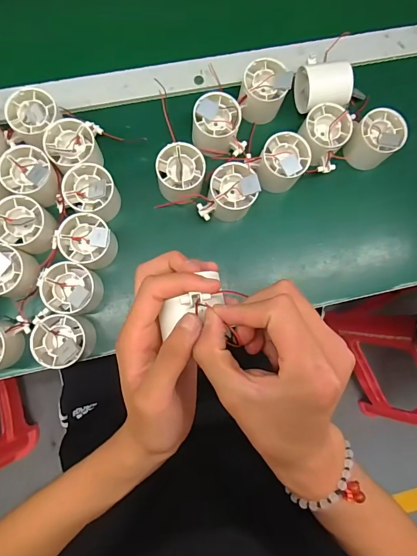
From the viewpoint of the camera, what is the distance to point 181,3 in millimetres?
938

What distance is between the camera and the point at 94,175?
0.398m

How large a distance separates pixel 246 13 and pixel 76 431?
3.336 feet

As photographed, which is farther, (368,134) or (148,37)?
(148,37)

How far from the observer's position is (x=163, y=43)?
97.9 cm

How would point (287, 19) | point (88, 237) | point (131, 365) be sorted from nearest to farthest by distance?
point (131, 365)
point (88, 237)
point (287, 19)

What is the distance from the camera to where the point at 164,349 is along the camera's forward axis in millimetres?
251

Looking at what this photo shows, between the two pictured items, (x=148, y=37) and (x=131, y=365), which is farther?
(x=148, y=37)

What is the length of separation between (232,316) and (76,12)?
0.979m

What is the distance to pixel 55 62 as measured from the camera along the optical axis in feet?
2.948

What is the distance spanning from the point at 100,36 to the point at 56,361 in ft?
2.959

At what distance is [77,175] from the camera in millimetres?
397

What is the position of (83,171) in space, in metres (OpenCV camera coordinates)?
(-0.136, -0.115, 0.398)

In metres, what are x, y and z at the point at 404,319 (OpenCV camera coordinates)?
(0.451, 0.096, 0.855)

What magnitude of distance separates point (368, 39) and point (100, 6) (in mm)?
721

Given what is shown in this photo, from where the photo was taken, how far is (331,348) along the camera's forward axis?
22.5cm

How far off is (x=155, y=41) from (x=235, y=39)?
0.211 metres

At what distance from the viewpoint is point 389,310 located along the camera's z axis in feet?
2.890

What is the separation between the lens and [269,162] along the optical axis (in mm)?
416

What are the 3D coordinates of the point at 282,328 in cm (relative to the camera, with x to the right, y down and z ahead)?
(4.3, 2.9, 21.4)

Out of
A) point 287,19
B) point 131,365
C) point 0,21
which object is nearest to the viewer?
point 131,365

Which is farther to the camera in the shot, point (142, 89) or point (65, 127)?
point (142, 89)

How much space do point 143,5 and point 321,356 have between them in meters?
1.052
